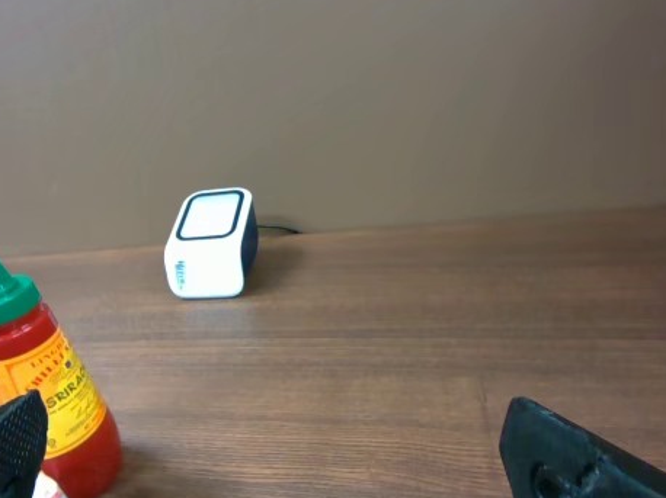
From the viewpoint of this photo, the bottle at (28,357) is 26.4 cm away.
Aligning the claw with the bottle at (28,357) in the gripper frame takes 13.9 cm to the left and 9.5 cm down.
